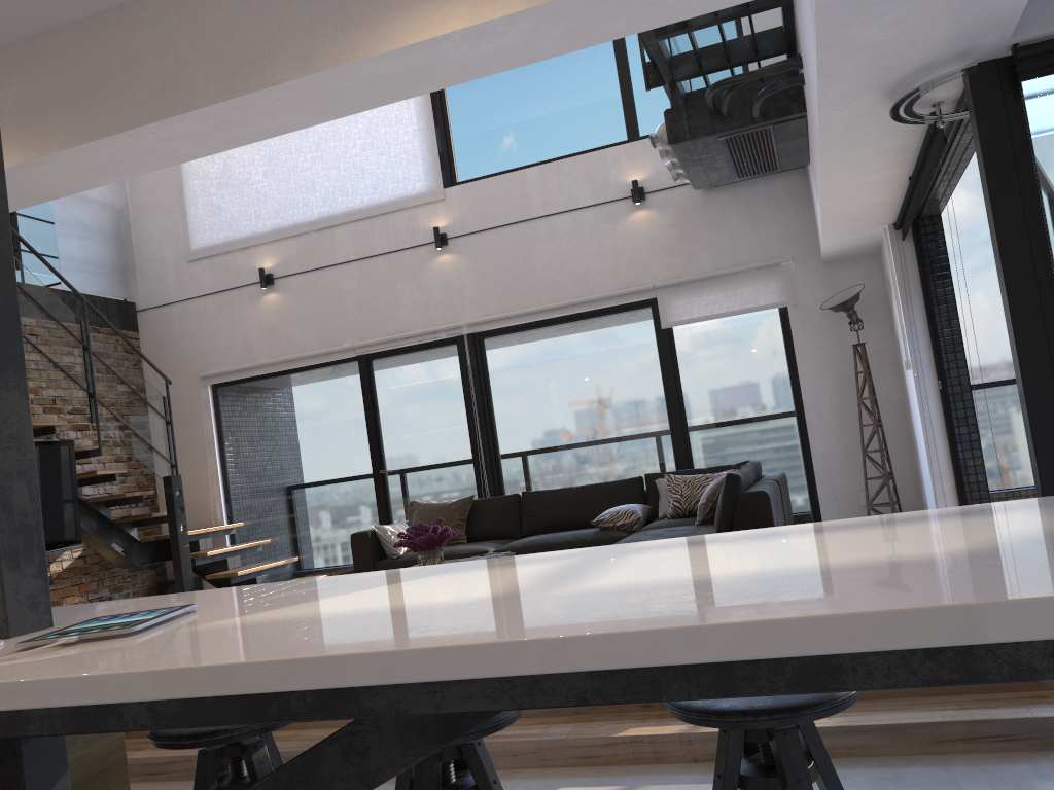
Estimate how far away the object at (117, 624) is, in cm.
146.6
